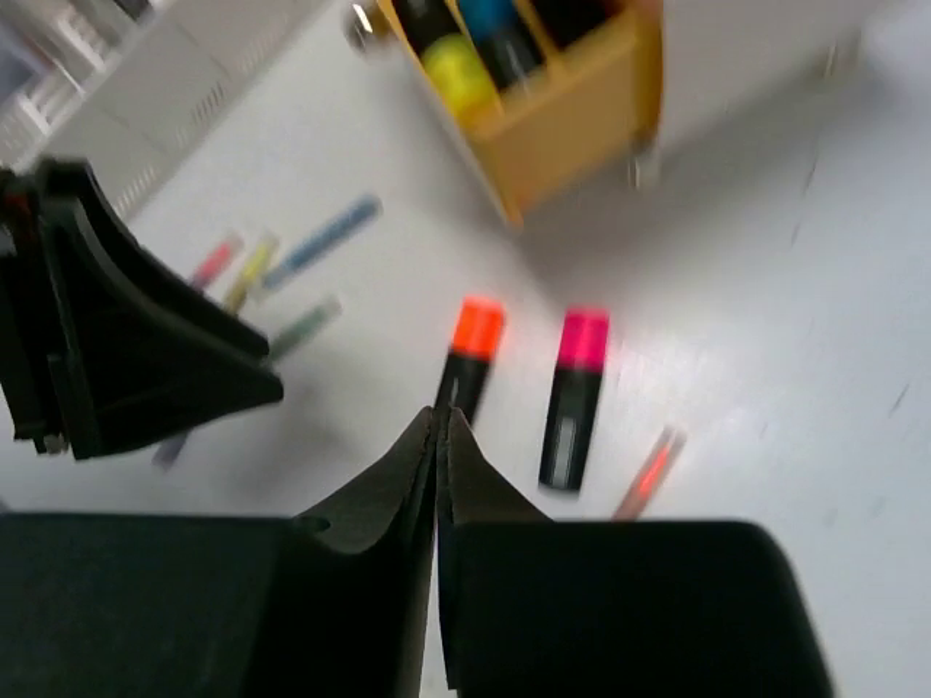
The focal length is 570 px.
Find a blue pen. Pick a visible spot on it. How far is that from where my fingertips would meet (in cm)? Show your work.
Where the fingertips would meet: pixel (441, 421), depth ≈ 14.9 cm
Blue pen: pixel (367, 207), depth ≈ 40.4 cm
Ahead = object depth − fingertip depth = 40.4 − 14.9 = 25.5 cm
Right of the fingertips ≈ -6.4 cm
Down from the fingertips ≈ -12.3 cm
Total distance = √(ahead² + right² + down²) = √(25.5² + (-6.4)² + (-12.3)²) = 29.0 cm
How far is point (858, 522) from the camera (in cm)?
28.4
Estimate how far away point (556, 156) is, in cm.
23.3
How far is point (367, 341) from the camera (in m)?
0.388
